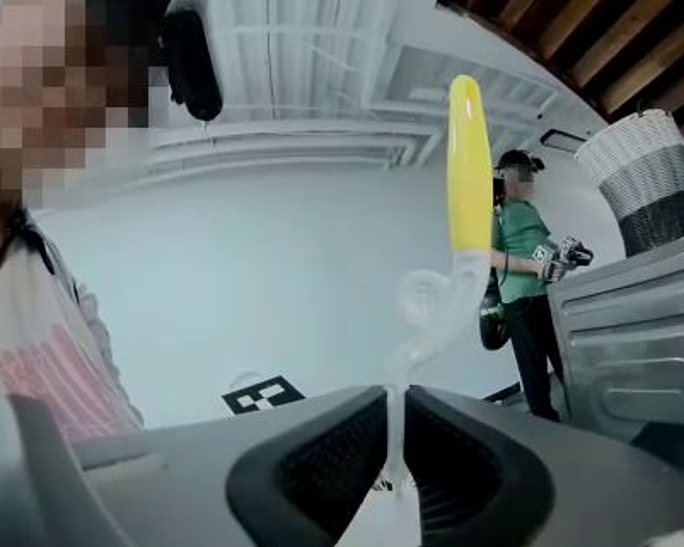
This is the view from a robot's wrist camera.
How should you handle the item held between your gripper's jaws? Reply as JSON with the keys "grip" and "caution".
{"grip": "Hold it firmly by its narrow stem without squeezing too hard", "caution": "Move slowly so the long handle doesn't twist, slip or bump into anyone nearby"}
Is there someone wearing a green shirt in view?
Yes, there is.
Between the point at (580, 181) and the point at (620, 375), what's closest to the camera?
the point at (620, 375)
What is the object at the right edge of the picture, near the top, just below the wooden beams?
A woven basket
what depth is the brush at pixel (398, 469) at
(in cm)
10 centimetres
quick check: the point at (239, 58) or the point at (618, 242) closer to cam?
the point at (239, 58)
